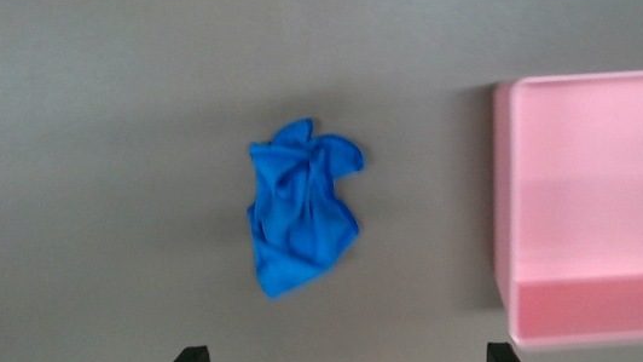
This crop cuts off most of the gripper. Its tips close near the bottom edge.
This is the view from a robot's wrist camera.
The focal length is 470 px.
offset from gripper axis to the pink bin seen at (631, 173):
right: 27.3 centimeters, then up: 3.2 centimeters
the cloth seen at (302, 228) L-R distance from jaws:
left: 6.5 centimeters
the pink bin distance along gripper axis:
31.8 centimeters
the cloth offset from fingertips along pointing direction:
31.4 centimeters
